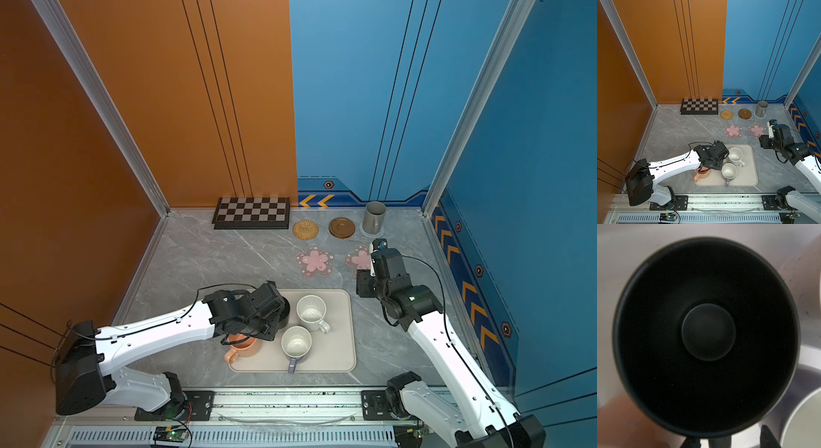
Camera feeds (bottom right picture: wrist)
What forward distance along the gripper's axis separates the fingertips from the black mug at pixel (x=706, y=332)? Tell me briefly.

That'd be 0.089 meters.

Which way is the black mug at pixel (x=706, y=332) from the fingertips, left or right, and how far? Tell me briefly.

Approximately 0.023 meters left.

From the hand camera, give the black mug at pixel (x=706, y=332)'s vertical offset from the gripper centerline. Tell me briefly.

0.029 meters up relative to the gripper axis.

